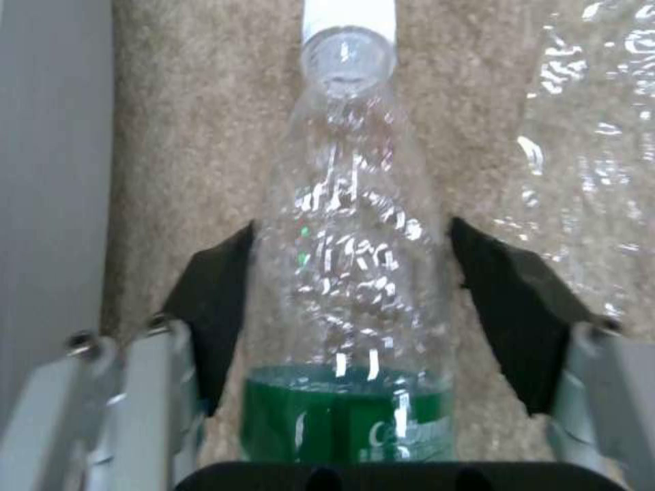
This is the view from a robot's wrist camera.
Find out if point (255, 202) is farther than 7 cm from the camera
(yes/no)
Yes
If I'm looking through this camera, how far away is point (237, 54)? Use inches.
Roughly 6.3 in.
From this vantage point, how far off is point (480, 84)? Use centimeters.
About 12.6 cm from the camera.
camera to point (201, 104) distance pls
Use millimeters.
About 165 mm.
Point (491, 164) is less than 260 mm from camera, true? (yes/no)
Yes
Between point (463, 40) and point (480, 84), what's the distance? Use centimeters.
Straight line: 1.5 cm.
